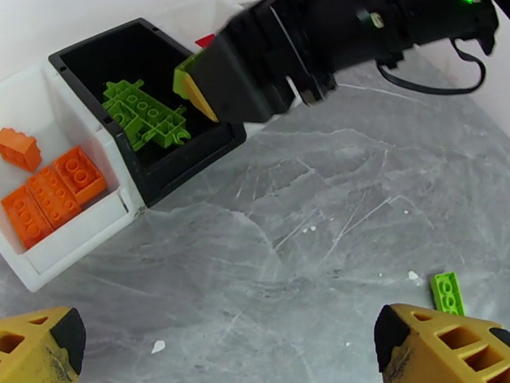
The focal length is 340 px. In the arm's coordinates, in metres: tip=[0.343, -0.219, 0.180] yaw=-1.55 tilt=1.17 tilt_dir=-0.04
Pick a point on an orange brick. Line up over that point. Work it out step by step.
Orange brick: at (80, 174)
Going straight down, the gripper lands at: (202, 368)
Error right in the picture ≈ -0.120 m
Error up in the picture ≈ 0.152 m
Picture right, in the arm's axes = (cos(yaw), sin(yaw)) = (cos(-1.55), sin(-1.55)) = (0.021, -1.000)
Picture up, in the arm's axes = (-sin(yaw), cos(yaw)) = (1.000, 0.021)
Move = error right · picture right + error up · picture up = -0.120 · (0.021, -1.000) + 0.152 · (1.000, 0.021) = (0.149, 0.123) m
Target = tip + move = (0.343, -0.219) + (0.149, 0.123) = (0.492, -0.096) m
Distance to move = √(0.149² + 0.123²) = 0.193 m
Lined up to begin with (within 0.02 m)? 0.193 ≥ 0.02, so no
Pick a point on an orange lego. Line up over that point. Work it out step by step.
Orange lego: at (17, 147)
Going straight down, the gripper lands at: (202, 368)
Error right in the picture ≈ -0.192 m
Error up in the picture ≈ 0.167 m
Picture right, in the arm's axes = (cos(yaw), sin(yaw)) = (cos(-1.55), sin(-1.55)) = (0.021, -1.000)
Picture up, in the arm's axes = (-sin(yaw), cos(yaw)) = (1.000, 0.021)
Move = error right · picture right + error up · picture up = -0.192 · (0.021, -1.000) + 0.167 · (1.000, 0.021) = (0.163, 0.196) m
Target = tip + move = (0.343, -0.219) + (0.163, 0.196) = (0.506, -0.023) m
Distance to move = √(0.163² + 0.196²) = 0.255 m
Lined up to begin with (within 0.02 m)? 0.255 ≥ 0.02, so no
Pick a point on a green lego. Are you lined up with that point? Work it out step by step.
Green lego: at (445, 287)
Going straight down, the gripper lands at: (202, 368)
Error right in the picture ≈ 0.243 m
Error up in the picture ≈ 0.055 m
Picture right, in the arm's axes = (cos(yaw), sin(yaw)) = (cos(-1.55), sin(-1.55)) = (0.021, -1.000)
Picture up, in the arm's axes = (-sin(yaw), cos(yaw)) = (1.000, 0.021)
Move = error right · picture right + error up · picture up = 0.243 · (0.021, -1.000) + 0.055 · (1.000, 0.021) = (0.060, -0.242) m
Target = tip + move = (0.343, -0.219) + (0.060, -0.242) = (0.403, -0.461) m
Distance to move = √(0.060² + (-0.242)²) = 0.249 m
Lined up (within 0.02 m)? 0.249 ≥ 0.02, so no
